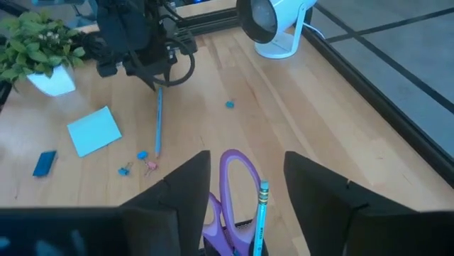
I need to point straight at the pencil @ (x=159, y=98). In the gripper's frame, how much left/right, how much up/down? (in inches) It's 5.9 in to the left and 2.2 in down in the gripper's frame.
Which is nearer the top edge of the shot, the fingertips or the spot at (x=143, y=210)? The fingertips are nearer the top of the shot than the spot at (x=143, y=210).
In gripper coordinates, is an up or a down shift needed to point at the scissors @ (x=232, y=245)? Go down.
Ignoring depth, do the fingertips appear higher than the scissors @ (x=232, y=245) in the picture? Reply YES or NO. YES.
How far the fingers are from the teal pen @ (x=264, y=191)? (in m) About 0.096 m from the teal pen @ (x=264, y=191).
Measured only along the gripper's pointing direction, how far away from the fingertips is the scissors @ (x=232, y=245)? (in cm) 6.1 cm ahead.
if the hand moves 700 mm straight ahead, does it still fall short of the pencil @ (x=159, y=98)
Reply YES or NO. NO
